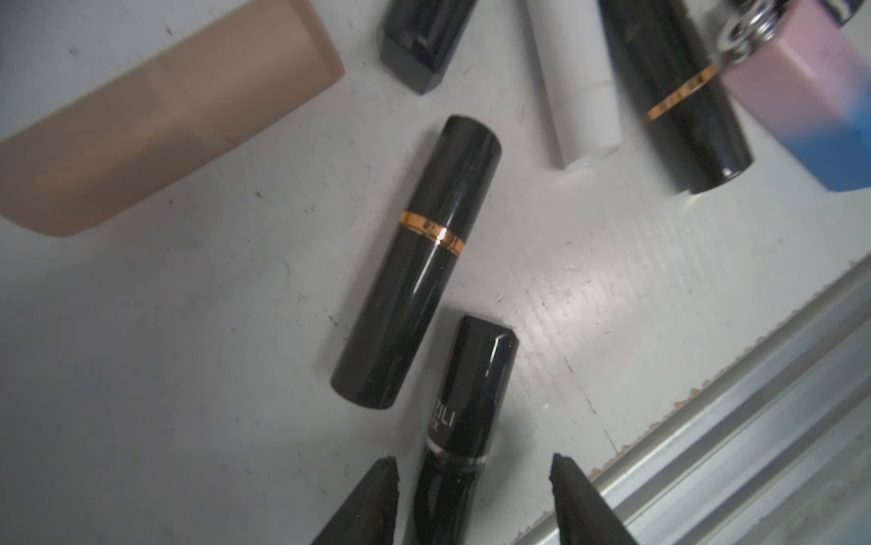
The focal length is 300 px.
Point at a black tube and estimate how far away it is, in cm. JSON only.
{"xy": [440, 216], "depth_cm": 8.5}
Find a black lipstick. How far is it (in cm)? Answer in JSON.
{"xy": [485, 343], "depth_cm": 9.2}
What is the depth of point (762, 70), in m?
0.104
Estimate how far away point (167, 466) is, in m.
0.097
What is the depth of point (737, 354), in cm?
12.5
